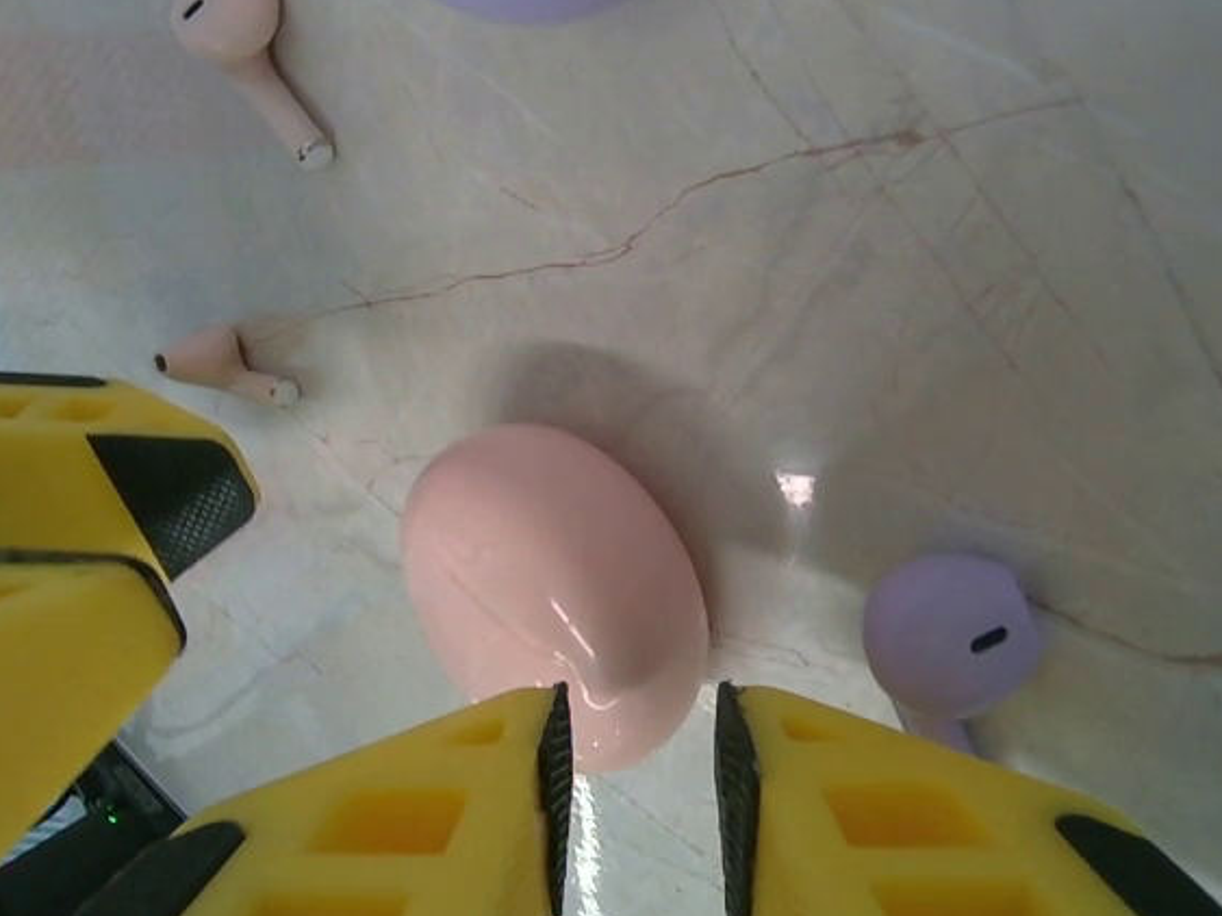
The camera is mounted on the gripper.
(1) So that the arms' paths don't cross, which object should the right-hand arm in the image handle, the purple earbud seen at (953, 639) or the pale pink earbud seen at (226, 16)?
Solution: the purple earbud
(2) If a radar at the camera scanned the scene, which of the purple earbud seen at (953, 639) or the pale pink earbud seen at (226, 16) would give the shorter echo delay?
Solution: the purple earbud
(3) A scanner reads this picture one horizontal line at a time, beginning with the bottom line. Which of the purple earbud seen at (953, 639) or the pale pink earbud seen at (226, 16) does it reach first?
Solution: the purple earbud
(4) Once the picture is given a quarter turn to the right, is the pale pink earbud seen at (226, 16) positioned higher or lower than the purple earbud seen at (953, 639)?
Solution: higher
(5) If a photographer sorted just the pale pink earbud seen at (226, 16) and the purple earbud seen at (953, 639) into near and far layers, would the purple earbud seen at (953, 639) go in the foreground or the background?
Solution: the foreground
